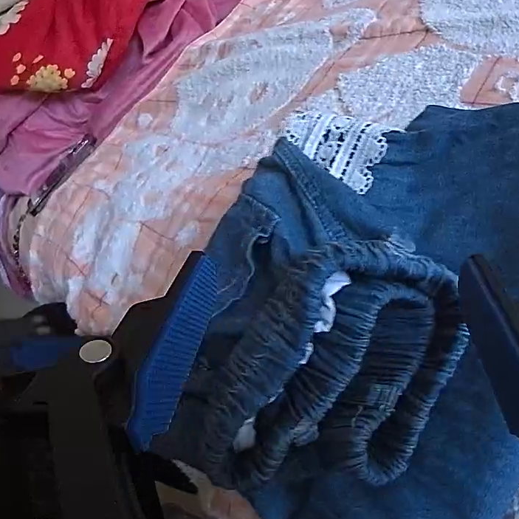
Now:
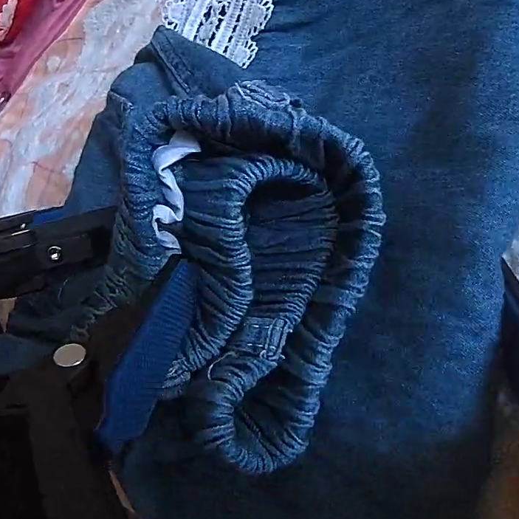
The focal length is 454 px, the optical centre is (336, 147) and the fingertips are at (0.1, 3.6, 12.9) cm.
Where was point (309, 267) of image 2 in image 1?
[413, 354]
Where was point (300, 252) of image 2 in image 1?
[406, 344]
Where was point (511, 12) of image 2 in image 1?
out of view
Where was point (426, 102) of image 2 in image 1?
[500, 246]
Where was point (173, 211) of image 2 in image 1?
[325, 324]
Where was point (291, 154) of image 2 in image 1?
[417, 286]
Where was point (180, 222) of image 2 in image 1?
[328, 330]
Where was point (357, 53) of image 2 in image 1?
[453, 198]
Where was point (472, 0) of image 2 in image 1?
out of view
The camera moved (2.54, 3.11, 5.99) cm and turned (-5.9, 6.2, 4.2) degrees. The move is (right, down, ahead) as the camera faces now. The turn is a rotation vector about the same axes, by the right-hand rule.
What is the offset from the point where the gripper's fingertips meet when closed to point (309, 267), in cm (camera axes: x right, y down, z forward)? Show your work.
Same point in image 1: (413, 354)
Lens distortion: too large to triangulate
Estimated depth ~ 10.8 cm
Right of the camera = (x - centre x) * depth / focal length = (309 - 336) * 10.8 / 454 = -0.6 cm
Down from the camera = (y - centre y) * depth / focal length = (267 - 147) * 10.8 / 454 = 2.9 cm
Offset = (right, down, depth) - fingertips = (-0.6, 2.9, 10.8) - (0.1, 3.6, 12.9) = (-0.7, -0.7, -2.1) cm
Between the fingers? maybe
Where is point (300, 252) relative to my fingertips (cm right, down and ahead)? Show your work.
Same point in image 1: (406, 344)
Lens distortion: too large to triangulate
Estimated depth ~ 11.0 cm
Right of the camera = (x - centre x) * depth / focal length = (300 - 336) * 11.0 / 454 = -0.9 cm
Down from the camera = (y - centre y) * depth / focal length = (252 - 147) * 11.0 / 454 = 2.5 cm
Offset = (right, down, depth) - fingertips = (-0.9, 2.5, 11.0) - (0.1, 3.6, 12.9) = (-1.0, -1.1, -1.9) cm
Between the fingers? maybe
